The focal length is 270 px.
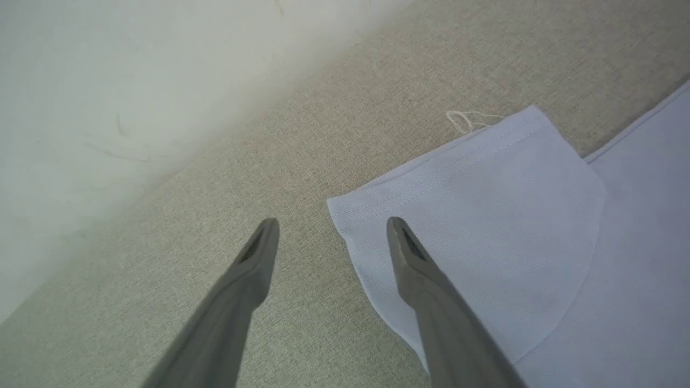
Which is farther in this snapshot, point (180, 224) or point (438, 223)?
point (180, 224)

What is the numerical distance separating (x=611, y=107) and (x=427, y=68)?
0.431 feet

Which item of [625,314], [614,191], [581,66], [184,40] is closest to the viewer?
[625,314]

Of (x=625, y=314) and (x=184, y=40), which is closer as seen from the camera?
(x=625, y=314)

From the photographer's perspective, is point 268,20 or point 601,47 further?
point 268,20

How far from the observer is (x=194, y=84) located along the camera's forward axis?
0.303 meters

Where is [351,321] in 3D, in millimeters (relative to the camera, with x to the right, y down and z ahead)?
(5, 83, 163)

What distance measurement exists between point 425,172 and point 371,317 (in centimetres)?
10.1

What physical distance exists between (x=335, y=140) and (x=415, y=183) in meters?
0.076

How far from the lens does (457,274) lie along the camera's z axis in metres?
0.158

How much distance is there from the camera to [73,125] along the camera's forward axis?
26.3 centimetres

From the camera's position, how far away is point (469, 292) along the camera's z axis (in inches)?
6.01

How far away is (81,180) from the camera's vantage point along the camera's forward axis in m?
0.313

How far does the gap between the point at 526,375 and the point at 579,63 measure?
21.6 cm

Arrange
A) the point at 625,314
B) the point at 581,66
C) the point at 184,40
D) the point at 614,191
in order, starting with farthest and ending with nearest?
the point at 184,40 → the point at 581,66 → the point at 614,191 → the point at 625,314

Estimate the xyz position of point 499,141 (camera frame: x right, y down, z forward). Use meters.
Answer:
(0.107, -0.031, 0.180)

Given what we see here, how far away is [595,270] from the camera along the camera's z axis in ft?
0.465

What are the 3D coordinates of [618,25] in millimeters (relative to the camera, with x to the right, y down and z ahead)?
(218, -128, 196)

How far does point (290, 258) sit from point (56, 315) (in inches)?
9.30

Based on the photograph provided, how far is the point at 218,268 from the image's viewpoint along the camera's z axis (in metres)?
0.202

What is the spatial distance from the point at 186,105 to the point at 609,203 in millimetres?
400

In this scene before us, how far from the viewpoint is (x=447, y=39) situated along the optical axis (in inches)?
9.14

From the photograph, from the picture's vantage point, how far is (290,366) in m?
0.161
